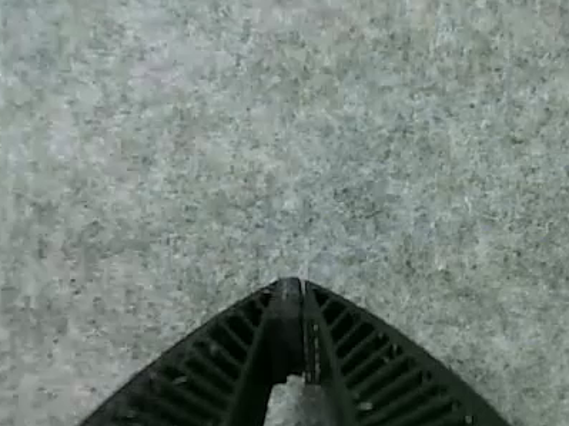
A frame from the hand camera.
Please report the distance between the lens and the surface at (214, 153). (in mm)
136 mm.
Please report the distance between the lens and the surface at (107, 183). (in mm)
141 mm.
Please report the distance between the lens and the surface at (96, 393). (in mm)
142 mm.
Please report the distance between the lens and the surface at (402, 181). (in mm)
128 mm.
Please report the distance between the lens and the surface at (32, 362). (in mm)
145 mm.
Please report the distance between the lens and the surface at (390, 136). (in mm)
129 mm.
